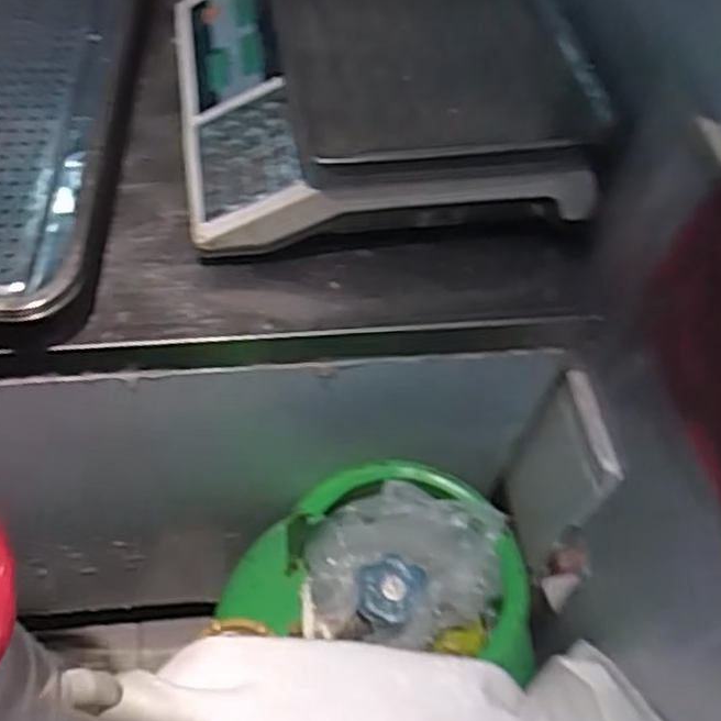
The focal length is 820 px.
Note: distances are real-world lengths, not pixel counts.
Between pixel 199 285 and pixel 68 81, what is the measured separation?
25.7 centimetres

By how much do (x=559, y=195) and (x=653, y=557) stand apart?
0.298 metres

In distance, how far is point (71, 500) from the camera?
0.819 m

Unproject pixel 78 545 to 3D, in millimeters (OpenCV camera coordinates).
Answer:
(-320, 210, 909)

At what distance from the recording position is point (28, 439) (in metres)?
0.701

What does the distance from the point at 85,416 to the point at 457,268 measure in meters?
0.340

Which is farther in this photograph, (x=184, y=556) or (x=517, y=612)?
(x=184, y=556)

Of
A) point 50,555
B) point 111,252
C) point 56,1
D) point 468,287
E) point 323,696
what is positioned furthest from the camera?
point 50,555

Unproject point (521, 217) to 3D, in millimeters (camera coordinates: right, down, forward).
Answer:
(131, -117, 675)

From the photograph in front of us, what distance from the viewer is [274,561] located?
0.787m

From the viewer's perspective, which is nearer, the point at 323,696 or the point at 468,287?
the point at 323,696

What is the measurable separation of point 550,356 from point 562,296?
5.2 centimetres

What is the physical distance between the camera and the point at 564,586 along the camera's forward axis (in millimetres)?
781

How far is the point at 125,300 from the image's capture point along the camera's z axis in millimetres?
623

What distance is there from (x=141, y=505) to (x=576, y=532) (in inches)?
17.01

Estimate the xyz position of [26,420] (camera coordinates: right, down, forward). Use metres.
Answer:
(-0.281, 0.051, 0.671)

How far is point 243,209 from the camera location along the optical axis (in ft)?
2.025

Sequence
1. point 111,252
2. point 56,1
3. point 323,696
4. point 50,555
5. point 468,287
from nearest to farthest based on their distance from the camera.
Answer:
point 323,696 < point 111,252 < point 468,287 < point 56,1 < point 50,555

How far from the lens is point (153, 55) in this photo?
80.1cm

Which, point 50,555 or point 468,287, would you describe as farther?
point 50,555

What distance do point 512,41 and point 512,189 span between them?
0.141 meters

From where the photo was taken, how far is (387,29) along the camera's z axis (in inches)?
27.85

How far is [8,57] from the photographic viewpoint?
2.517 feet
